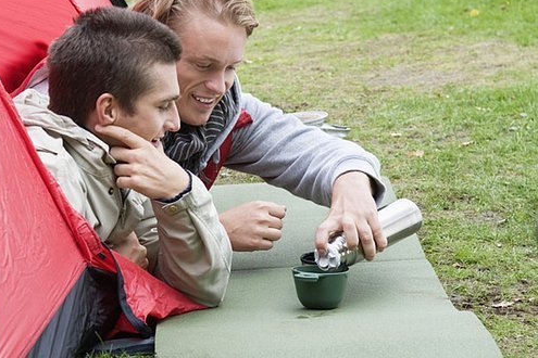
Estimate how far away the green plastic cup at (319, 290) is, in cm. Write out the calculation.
Opposite edges: (291, 273), (348, 273)
True size ≈ 15.0 cm
Apparent size = 348 - 291 = 57 px
Focal length ≈ 1060 px
Depth = focal length · true size / apparent size = 1060 · 15.0 / 57 = 278.9 cm
